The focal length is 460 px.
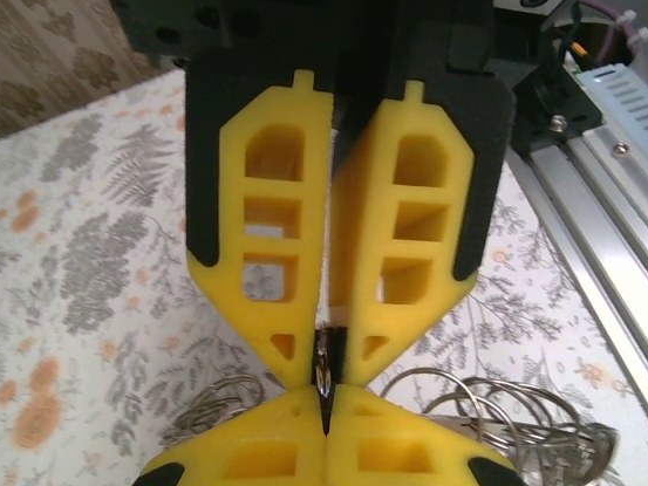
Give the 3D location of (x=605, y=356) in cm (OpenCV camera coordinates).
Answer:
(16.9, 6.8, 27.5)

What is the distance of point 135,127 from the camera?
23.50 inches

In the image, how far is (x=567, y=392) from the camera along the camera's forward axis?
0.270m

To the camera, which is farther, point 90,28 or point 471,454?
point 90,28

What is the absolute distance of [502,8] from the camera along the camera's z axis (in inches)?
4.14

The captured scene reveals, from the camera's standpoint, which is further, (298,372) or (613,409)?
(613,409)

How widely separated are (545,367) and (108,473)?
312 mm

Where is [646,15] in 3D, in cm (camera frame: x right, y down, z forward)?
(30.1, -21.3, 42.7)

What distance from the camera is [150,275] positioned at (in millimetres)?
431

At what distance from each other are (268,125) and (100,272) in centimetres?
43.4

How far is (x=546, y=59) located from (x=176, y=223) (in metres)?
0.380

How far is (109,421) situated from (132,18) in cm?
34.4

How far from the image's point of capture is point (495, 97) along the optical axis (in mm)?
88

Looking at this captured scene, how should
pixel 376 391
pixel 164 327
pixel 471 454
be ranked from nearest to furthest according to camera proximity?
pixel 471 454 < pixel 376 391 < pixel 164 327

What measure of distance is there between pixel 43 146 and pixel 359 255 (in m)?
0.705

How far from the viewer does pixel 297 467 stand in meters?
0.064

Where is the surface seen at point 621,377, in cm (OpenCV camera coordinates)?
(17.4, 7.9, 26.6)

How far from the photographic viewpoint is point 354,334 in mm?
92

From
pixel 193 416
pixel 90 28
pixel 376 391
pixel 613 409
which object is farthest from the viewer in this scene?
pixel 90 28

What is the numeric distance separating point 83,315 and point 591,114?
48.2cm

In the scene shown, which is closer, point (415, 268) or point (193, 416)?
point (415, 268)

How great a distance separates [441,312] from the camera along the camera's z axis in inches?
3.74

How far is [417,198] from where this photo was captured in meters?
0.089
